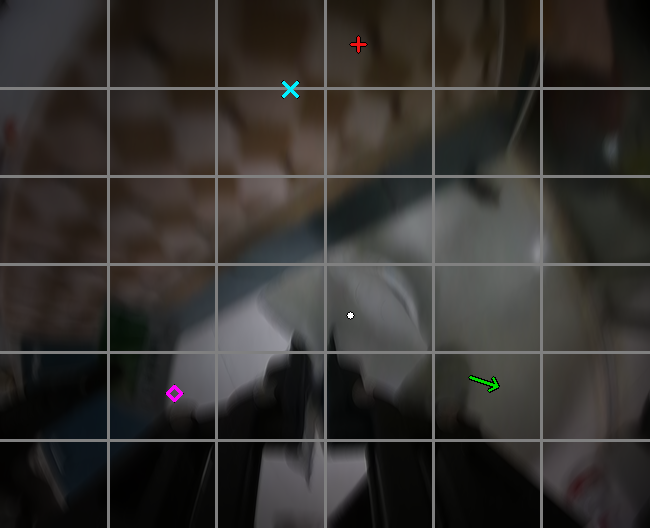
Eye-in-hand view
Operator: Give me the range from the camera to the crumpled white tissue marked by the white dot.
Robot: 0.126 meters
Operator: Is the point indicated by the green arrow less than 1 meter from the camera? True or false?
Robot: true
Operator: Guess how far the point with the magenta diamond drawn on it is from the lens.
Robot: 0.893 meters
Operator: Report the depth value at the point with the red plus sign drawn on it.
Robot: 0.143 meters
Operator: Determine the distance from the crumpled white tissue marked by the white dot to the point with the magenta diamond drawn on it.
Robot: 1.107 meters
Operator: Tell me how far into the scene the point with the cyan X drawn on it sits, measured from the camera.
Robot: 0.164 meters
